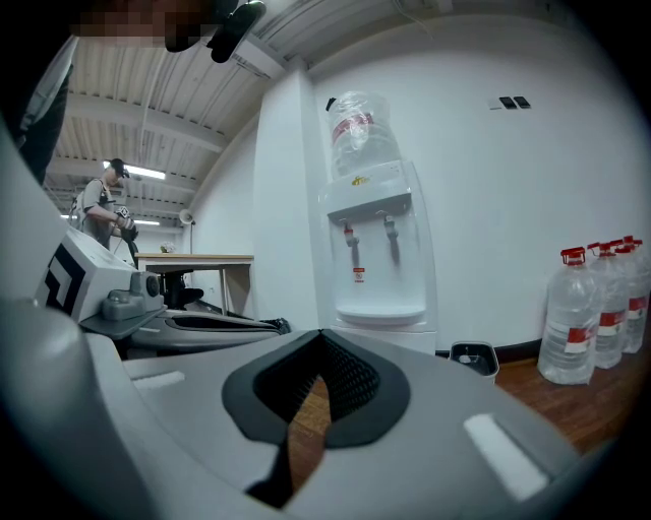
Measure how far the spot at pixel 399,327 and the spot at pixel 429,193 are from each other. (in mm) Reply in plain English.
approx 555 mm

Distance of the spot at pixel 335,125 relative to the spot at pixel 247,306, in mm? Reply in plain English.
Around 1466 mm.

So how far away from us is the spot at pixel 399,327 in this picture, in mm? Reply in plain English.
About 328 mm.

